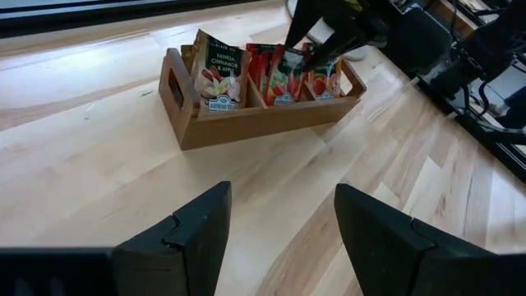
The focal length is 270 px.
The wooden tray at (218, 127) left of the gripper?
[a] Yes
[b] No
[a] Yes
If we only count the gripper's forward direction, how far is the red strawberry sachet at (285, 75) from the fingertips?
[a] 96.1 cm
[b] 45.4 cm
[c] 21.4 cm
[c] 21.4 cm
Homework: in the wrist camera image, how far above or below the gripper axis is the red strawberry sachet at (285, 75)?
[a] 3.3 cm down
[b] 3.3 cm up
[b] 3.3 cm up
Would the wooden tray at (218, 127) remain out ahead of the end effector after it moves 6.3 cm forward?
[a] No
[b] Yes
[b] Yes
